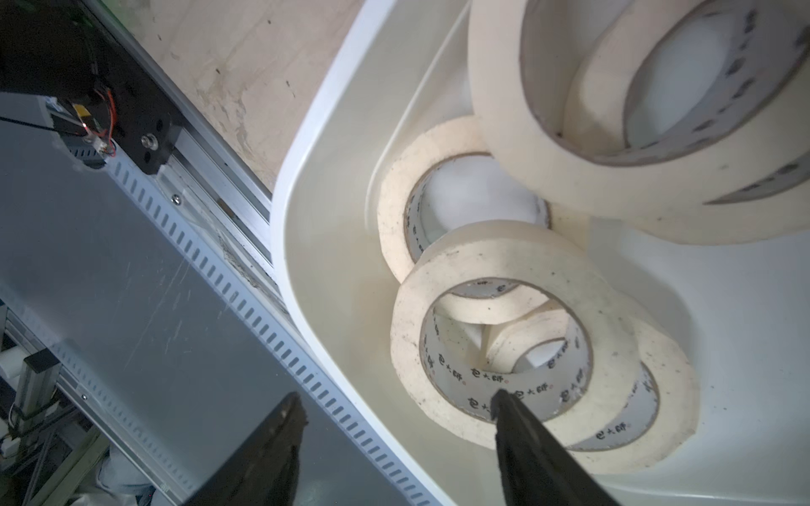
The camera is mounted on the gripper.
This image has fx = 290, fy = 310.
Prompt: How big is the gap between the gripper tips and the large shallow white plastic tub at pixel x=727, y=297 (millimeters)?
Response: That's about 208 mm.

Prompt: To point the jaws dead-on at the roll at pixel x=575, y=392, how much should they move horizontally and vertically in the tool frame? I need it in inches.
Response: Move the gripper 3.3 in to the right and 1.2 in down.

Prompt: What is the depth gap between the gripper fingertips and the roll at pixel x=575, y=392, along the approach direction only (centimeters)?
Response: 3.2 cm.

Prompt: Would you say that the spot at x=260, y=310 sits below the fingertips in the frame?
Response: No.

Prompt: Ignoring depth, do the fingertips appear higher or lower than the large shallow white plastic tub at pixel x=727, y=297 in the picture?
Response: The fingertips are lower in the picture.

